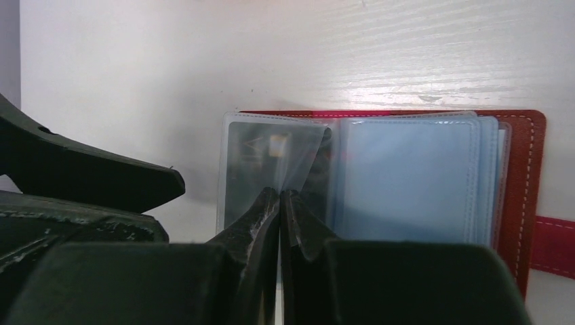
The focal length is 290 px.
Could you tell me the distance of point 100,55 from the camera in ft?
0.998

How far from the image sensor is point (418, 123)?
125mm

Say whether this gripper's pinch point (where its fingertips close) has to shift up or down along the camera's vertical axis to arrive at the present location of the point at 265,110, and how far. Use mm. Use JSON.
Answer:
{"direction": "up", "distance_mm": 51}

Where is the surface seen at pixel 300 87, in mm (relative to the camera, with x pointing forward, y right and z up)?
(171, 9, 43)

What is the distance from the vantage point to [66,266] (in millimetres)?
32

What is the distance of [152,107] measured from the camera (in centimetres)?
25.3

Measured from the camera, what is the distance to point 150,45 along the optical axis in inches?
9.93

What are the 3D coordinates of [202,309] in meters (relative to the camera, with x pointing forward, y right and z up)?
(0.034, -0.010, -0.017)

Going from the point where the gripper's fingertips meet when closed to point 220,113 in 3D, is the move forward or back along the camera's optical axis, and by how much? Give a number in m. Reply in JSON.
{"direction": "forward", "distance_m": 0.059}

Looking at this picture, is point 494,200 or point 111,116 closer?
point 494,200

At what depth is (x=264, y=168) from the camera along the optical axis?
15.2 centimetres

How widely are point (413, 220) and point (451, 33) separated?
84 millimetres

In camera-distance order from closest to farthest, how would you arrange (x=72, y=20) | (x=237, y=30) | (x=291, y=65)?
(x=291, y=65) < (x=237, y=30) < (x=72, y=20)

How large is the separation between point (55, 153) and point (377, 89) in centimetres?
17.0

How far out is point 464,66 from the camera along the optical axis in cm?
12.5

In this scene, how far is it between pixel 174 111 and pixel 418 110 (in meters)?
0.183

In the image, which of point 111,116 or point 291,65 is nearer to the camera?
point 291,65

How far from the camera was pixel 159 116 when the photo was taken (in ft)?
0.816

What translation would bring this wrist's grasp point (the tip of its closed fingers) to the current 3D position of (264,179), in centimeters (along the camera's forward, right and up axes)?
(0.2, -0.8, 0.9)

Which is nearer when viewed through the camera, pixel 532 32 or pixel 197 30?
pixel 532 32

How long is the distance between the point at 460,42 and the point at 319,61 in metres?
0.068

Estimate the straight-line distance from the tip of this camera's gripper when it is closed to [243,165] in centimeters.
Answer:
2.6

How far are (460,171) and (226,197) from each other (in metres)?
0.110

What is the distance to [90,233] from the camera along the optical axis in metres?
0.107

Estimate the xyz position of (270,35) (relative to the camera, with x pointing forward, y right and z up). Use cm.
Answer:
(18.1, -0.9, 7.8)

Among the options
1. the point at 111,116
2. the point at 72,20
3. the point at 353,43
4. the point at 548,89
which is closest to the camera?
the point at 548,89

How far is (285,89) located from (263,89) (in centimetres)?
1.6
